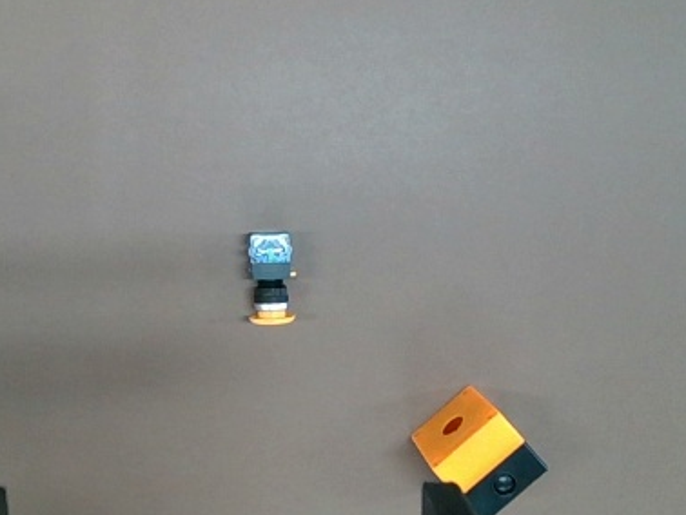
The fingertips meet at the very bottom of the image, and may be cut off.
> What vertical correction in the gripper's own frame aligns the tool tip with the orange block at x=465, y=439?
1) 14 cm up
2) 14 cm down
2
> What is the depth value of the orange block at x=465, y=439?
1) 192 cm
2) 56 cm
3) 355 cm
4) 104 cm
2
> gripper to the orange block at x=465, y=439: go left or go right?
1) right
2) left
1
